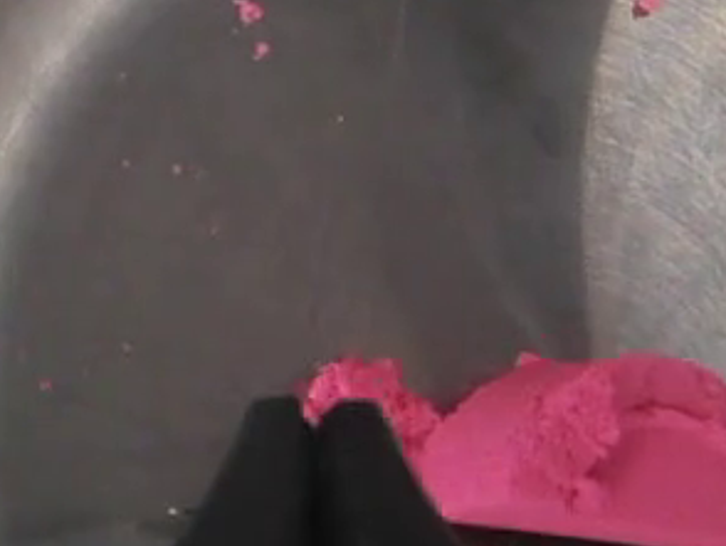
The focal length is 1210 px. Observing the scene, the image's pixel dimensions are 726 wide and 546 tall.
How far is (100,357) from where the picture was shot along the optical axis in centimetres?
19.5

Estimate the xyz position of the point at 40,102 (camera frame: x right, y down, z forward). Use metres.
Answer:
(-0.053, -0.028, 0.198)

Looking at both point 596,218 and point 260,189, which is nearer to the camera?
point 260,189

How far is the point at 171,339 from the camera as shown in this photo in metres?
0.201

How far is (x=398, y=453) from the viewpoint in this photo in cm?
10.6

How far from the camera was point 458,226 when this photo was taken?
0.750 feet

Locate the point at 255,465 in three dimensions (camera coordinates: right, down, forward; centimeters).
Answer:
(-0.9, 1.6, 10.2)

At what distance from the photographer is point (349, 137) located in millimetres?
225

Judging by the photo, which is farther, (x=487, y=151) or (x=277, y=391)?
(x=487, y=151)

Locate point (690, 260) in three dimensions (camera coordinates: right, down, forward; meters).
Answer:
(0.065, -0.003, 0.246)

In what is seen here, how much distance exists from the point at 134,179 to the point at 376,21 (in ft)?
0.199

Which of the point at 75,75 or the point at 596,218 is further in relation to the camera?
the point at 596,218

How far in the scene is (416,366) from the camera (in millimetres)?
216

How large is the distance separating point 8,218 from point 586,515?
101mm

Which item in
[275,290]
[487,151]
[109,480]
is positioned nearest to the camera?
[109,480]

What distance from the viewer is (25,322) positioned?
0.625 ft

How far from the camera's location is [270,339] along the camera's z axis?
208 mm

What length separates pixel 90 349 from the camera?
0.194 metres

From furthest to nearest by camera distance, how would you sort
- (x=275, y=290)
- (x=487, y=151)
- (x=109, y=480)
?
(x=487, y=151) > (x=275, y=290) > (x=109, y=480)

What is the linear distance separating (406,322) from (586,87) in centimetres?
6.8

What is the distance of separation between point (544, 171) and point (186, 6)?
77mm

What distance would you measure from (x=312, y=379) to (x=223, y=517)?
0.115 meters
